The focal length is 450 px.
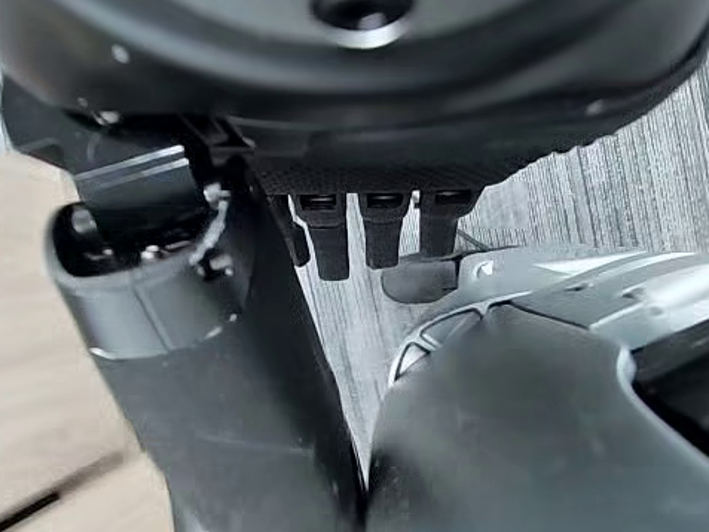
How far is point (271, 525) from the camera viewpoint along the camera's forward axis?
0.249 ft

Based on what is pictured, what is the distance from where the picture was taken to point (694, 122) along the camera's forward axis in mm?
539

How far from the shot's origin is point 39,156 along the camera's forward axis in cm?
5.5

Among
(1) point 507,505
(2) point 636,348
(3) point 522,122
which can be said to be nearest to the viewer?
(3) point 522,122

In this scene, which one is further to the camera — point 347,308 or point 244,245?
point 347,308

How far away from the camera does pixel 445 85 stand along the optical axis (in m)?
0.05

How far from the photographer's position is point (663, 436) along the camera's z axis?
0.257 ft

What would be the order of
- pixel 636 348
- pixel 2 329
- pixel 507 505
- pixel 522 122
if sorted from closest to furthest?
pixel 522 122, pixel 507 505, pixel 636 348, pixel 2 329

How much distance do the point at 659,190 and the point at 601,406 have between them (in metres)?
0.55

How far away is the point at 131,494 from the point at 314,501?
66.1 cm

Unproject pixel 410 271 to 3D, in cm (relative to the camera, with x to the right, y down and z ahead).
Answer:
(7.0, 0.7, 56.1)

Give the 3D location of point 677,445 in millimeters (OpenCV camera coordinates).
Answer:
(55, 31, 76)

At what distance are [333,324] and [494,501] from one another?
0.51 meters

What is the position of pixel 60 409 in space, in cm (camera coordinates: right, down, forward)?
(-35.5, 17.2, 51.0)

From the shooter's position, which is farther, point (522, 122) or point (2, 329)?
point (2, 329)

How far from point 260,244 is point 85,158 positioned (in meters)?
0.02

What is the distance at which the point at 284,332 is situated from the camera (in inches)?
2.57

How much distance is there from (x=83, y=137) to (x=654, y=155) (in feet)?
2.05

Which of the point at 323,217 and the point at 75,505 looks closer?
the point at 323,217

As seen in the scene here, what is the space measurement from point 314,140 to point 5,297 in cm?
58.0

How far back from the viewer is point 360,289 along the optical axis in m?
0.59

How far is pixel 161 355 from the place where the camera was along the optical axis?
56mm

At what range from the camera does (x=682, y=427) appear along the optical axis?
0.09m
